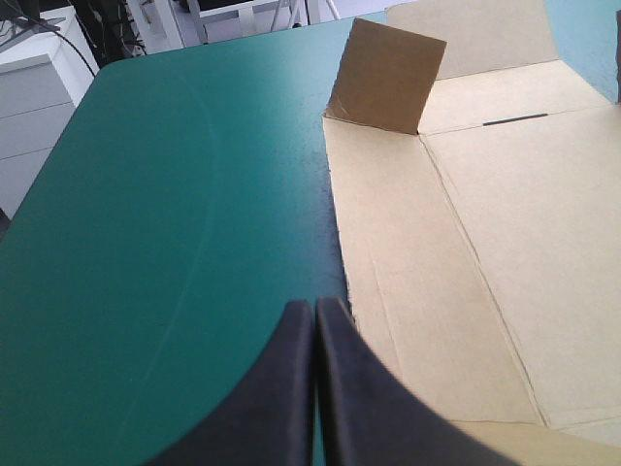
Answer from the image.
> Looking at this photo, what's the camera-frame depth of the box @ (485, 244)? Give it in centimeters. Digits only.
35.0
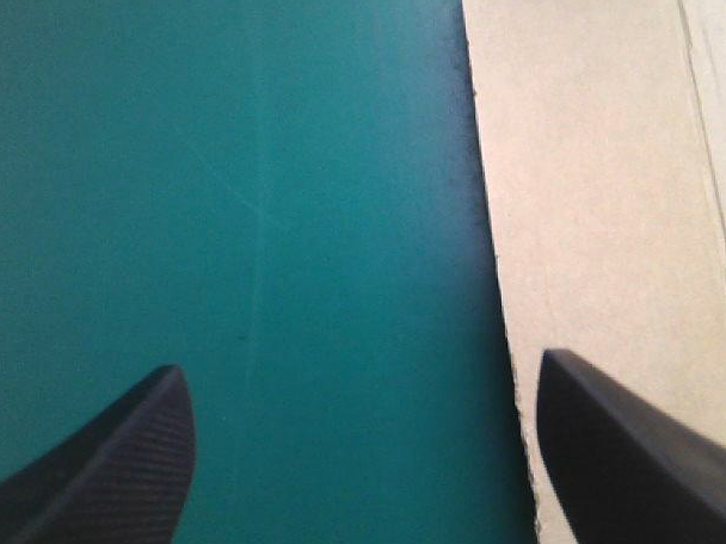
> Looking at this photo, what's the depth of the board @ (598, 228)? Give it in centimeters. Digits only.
26.7
